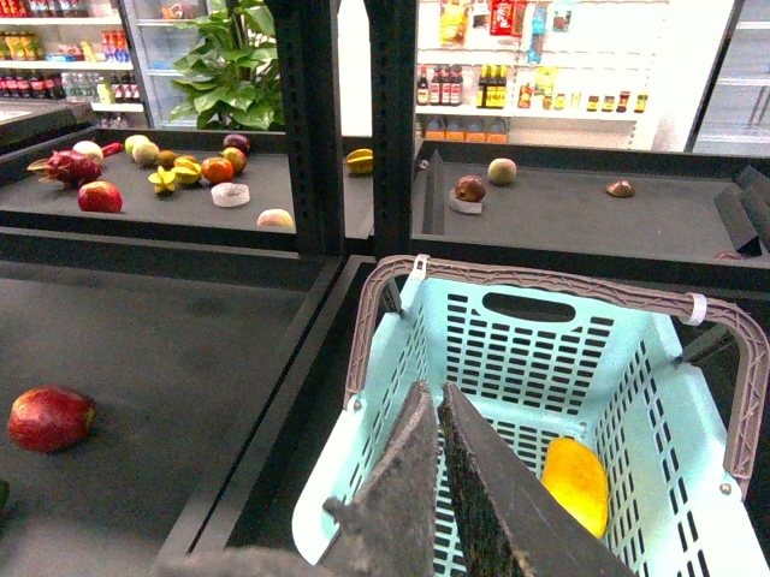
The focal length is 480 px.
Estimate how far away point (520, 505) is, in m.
0.068
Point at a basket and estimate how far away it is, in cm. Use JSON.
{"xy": [481, 362], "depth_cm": 62.5}
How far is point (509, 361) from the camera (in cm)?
61.4
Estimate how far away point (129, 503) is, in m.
0.524
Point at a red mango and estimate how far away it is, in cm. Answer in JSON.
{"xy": [52, 416], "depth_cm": 56.9}
